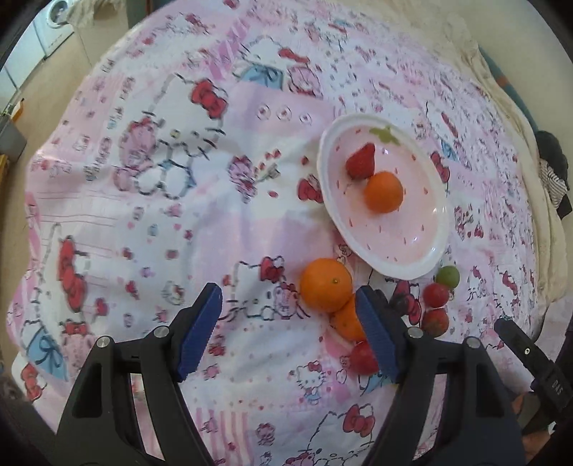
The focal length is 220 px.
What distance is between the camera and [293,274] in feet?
0.594

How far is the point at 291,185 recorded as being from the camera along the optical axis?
0.202 meters

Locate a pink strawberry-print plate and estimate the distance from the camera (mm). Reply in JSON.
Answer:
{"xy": [435, 258], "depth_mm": 216}

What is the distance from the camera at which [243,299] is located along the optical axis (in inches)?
6.24

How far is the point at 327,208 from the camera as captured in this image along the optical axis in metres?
0.183

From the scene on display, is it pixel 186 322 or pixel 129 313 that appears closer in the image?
pixel 186 322

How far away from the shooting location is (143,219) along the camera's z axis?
138 millimetres

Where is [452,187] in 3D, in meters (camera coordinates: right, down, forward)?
(0.257, -0.067, 0.271)

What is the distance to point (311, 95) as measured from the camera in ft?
0.713

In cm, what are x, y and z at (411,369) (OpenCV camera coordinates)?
(4.0, 4.6, 5.3)

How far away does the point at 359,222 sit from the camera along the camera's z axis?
0.221 metres

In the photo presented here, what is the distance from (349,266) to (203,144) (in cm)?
17.7

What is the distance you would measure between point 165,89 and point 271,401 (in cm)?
29.5

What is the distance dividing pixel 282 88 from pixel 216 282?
209 millimetres

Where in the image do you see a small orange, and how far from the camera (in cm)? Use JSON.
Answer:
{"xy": [383, 193], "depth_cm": 20.2}

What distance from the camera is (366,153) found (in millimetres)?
207

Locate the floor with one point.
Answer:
(14,201)

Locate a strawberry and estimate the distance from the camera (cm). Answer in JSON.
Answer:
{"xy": [362, 161], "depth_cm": 21.0}

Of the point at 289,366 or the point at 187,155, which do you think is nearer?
the point at 289,366

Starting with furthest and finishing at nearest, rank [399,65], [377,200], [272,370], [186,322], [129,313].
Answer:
[399,65]
[377,200]
[272,370]
[129,313]
[186,322]

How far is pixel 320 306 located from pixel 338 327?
0.029 meters
